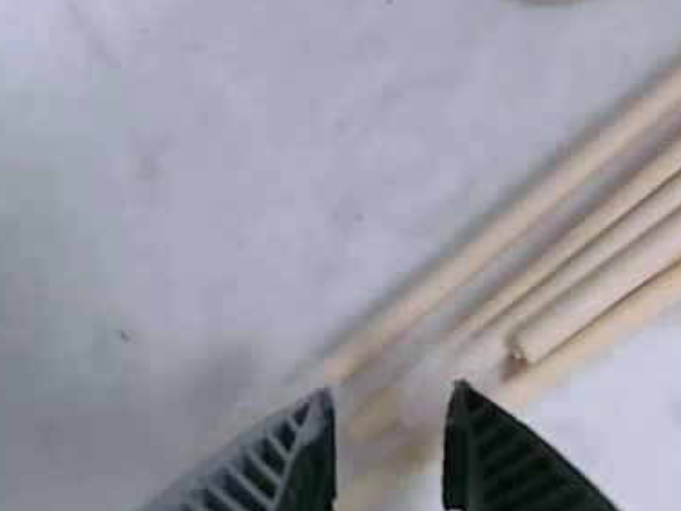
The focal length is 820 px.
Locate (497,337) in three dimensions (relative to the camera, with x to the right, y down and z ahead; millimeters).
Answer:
(29, 15, 147)

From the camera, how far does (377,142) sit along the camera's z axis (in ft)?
0.525

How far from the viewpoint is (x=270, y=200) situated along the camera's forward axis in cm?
16.2

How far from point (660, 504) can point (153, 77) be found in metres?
0.127

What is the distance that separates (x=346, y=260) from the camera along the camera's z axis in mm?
157

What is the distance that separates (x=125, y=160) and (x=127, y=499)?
0.219 ft

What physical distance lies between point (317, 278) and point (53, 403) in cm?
5.7

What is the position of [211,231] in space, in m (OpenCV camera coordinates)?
(-0.025, -0.005, 0.163)

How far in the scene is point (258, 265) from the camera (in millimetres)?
160

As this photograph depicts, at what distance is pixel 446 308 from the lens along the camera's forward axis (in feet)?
0.496

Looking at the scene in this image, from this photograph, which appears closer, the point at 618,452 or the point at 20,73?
the point at 618,452

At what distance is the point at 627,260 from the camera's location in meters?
0.145

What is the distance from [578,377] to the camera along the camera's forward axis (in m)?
0.144

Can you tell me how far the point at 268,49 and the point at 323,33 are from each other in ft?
0.038

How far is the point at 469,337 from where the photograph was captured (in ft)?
0.486

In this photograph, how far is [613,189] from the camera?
0.490 feet

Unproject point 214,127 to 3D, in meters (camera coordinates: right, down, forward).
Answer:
(-0.025, -0.026, 0.167)

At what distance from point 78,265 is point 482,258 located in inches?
3.16

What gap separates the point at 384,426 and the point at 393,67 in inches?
2.75
